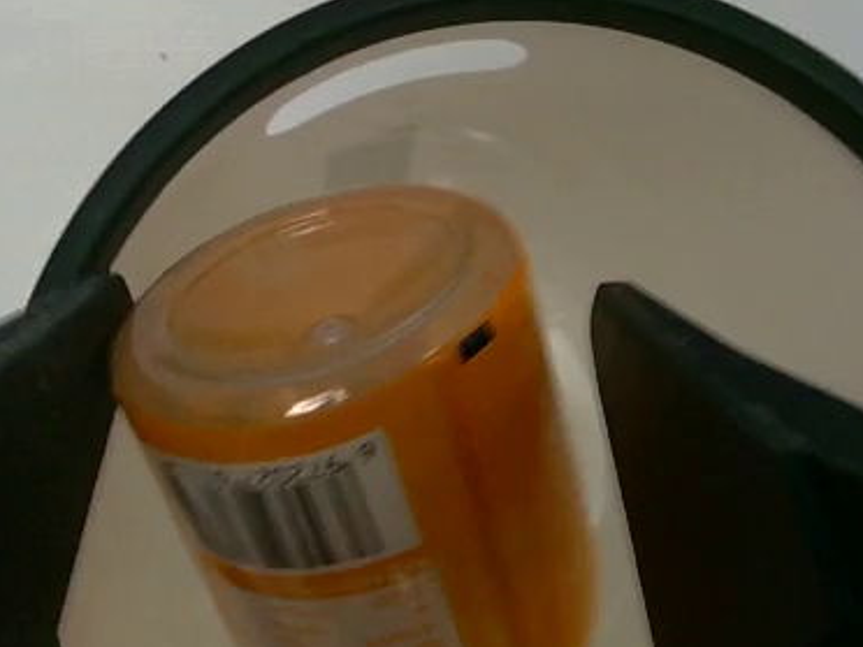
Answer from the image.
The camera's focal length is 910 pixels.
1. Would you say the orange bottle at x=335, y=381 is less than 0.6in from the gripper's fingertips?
Nope.
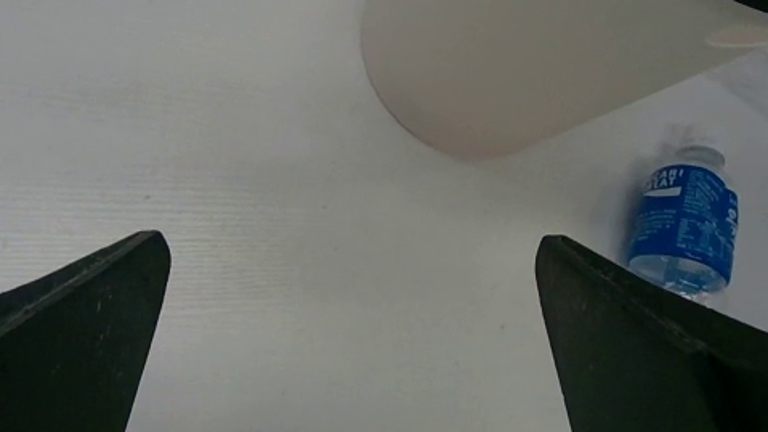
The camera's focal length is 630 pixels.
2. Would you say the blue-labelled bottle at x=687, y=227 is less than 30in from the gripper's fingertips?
Yep.
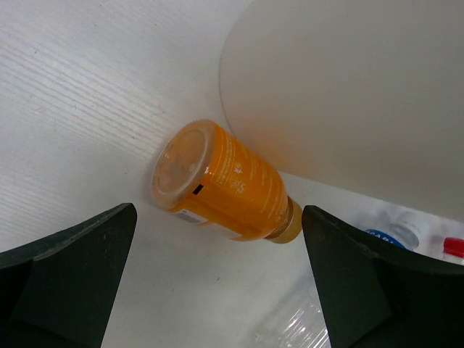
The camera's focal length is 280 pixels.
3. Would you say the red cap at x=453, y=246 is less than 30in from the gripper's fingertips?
Yep.
